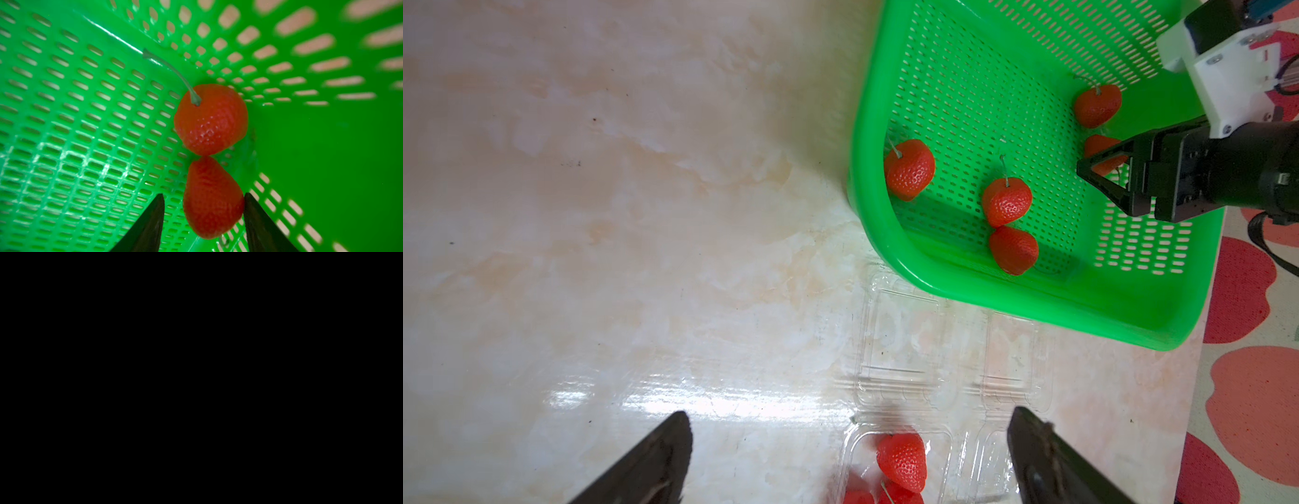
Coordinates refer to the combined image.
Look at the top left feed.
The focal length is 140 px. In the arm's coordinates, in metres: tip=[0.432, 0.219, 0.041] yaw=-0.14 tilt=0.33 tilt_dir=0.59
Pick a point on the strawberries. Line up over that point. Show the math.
Strawberries: pixel (212, 200)
Where the gripper would land: (201, 204)
Error right in the image ≈ 0.006 m
Error up in the image ≈ 0.005 m
Image right, in the arm's axes = (cos(yaw), sin(yaw)) = (cos(-0.14), sin(-0.14)) = (0.990, -0.140)
Image up, in the arm's axes = (-sin(yaw), cos(yaw)) = (0.140, 0.990)
Move = error right · image right + error up · image up = 0.006 · (0.990, -0.140) + 0.005 · (0.140, 0.990) = (0.007, 0.004) m
New position = tip + move = (0.432, 0.219) + (0.007, 0.004) = (0.439, 0.223) m
Length of the move = √(0.007² + 0.004²) = 0.008 m
Lined up already (within 0.02 m)? 0.008 < 0.02, so yes
